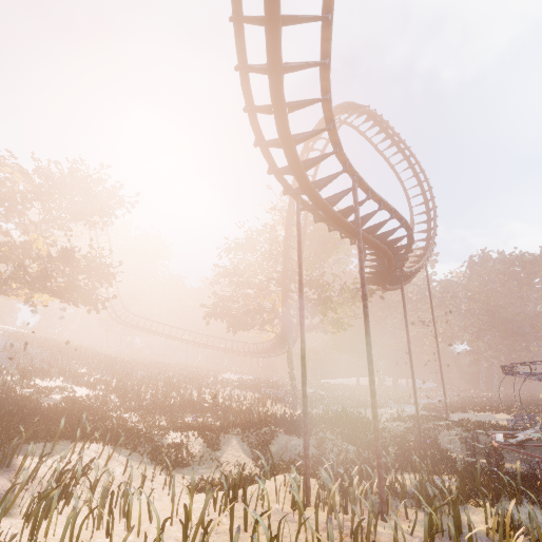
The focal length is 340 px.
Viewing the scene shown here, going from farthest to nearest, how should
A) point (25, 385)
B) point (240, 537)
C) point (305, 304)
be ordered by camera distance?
point (305, 304)
point (25, 385)
point (240, 537)

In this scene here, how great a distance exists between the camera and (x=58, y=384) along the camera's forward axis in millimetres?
24605

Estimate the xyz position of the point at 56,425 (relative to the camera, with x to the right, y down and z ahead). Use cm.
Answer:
(-859, 624, 1332)

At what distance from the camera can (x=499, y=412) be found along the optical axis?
94.6 feet

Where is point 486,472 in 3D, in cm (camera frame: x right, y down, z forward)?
(879, 825, 1317)

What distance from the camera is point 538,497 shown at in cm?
970

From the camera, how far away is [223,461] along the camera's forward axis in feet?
45.1

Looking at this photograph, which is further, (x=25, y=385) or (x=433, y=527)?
(x=25, y=385)

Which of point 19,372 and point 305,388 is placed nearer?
point 305,388

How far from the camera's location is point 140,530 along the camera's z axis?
21.3 ft

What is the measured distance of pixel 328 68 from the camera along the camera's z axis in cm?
844

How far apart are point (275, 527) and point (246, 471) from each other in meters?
7.23

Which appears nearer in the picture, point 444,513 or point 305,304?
point 444,513

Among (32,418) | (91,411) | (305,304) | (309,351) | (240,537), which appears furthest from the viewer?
(309,351)

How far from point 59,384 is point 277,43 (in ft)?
84.1

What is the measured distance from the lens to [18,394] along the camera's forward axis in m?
18.6

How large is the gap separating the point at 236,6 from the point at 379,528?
11.9m

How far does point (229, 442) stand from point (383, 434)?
8.93 meters

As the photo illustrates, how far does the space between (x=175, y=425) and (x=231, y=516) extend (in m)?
11.2

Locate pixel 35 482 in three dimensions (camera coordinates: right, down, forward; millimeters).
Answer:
(-6609, 5966, 9244)

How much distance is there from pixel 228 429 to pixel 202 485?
5884 millimetres

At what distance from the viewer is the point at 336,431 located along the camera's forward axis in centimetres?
1811

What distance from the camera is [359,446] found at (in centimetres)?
1692
